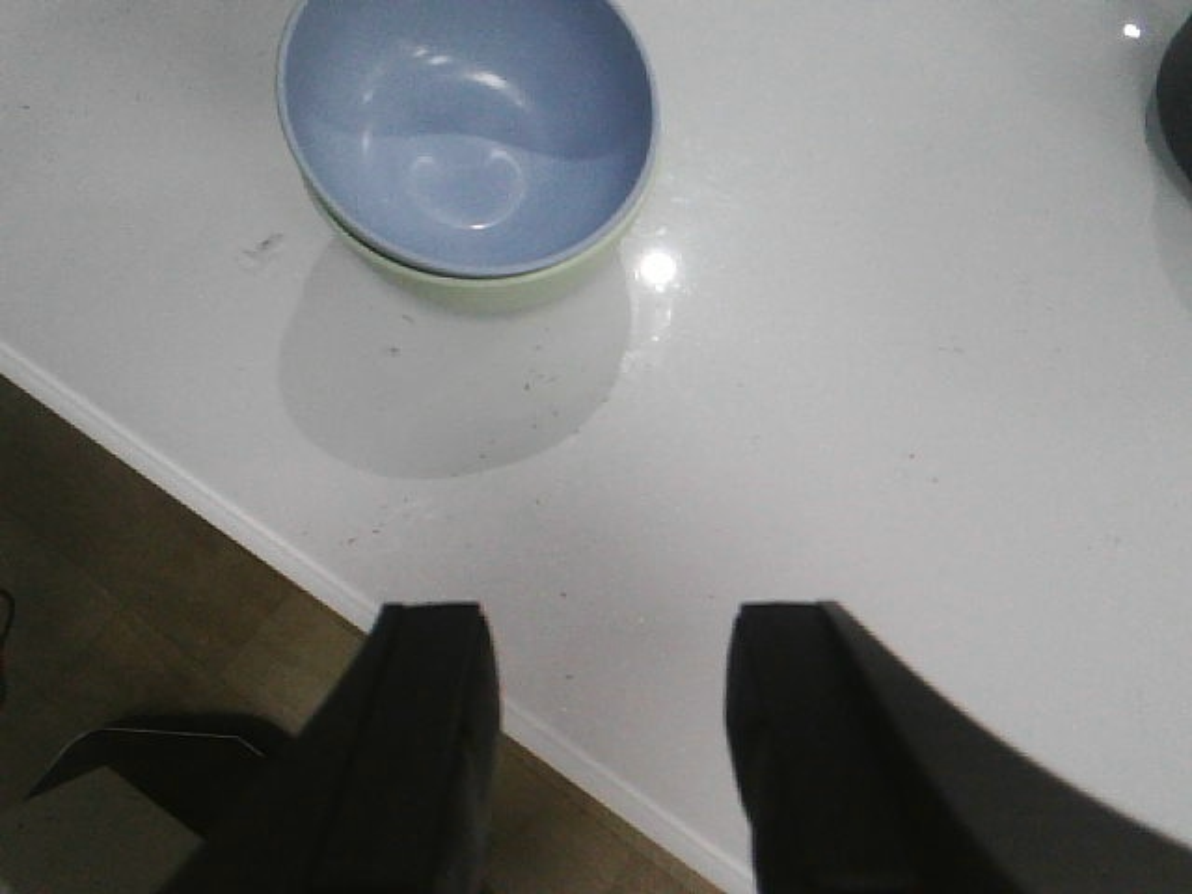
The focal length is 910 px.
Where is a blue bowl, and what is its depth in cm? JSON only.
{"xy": [474, 135], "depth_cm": 38.7}
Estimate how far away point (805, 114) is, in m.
0.42
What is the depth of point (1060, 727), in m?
0.33
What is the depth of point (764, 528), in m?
0.35
